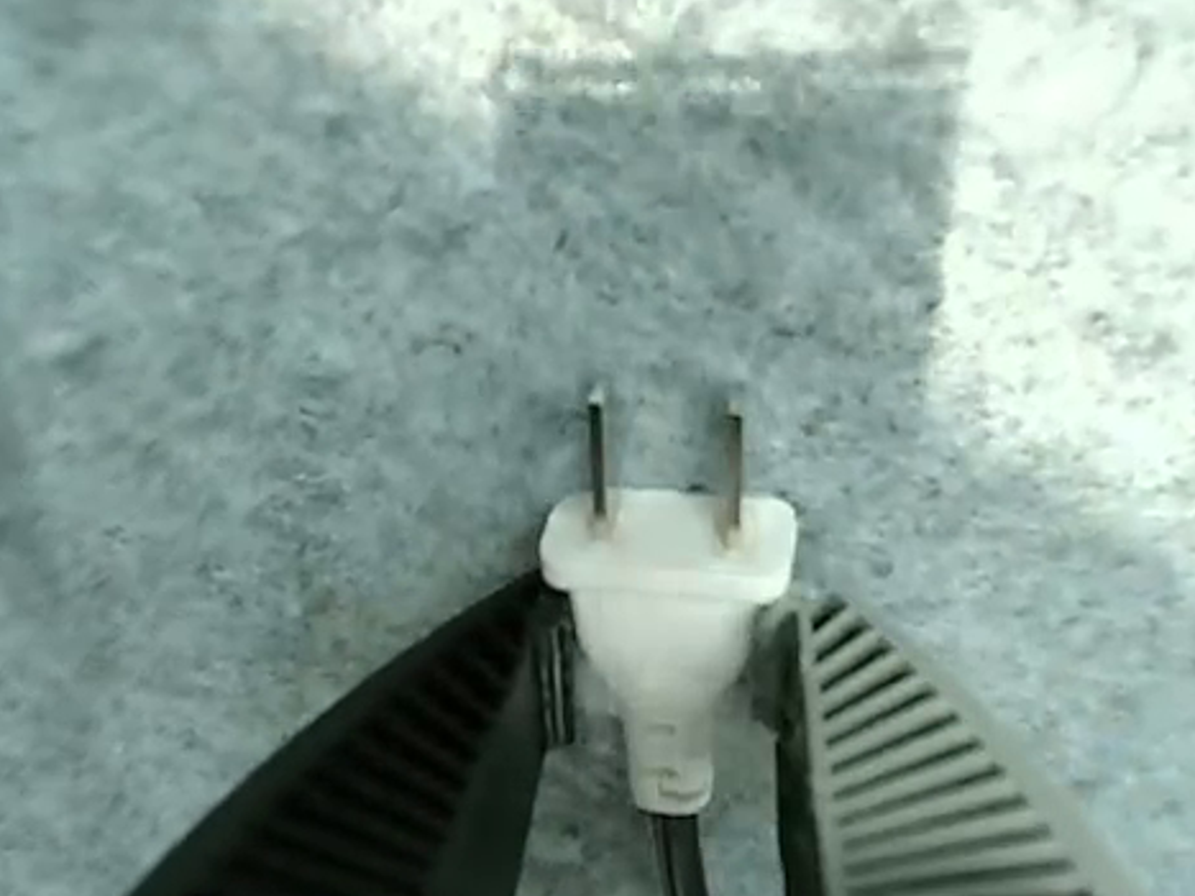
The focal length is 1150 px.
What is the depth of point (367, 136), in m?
0.099
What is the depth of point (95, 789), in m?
0.152
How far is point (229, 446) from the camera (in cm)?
11.8
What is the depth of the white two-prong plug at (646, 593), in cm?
11.7
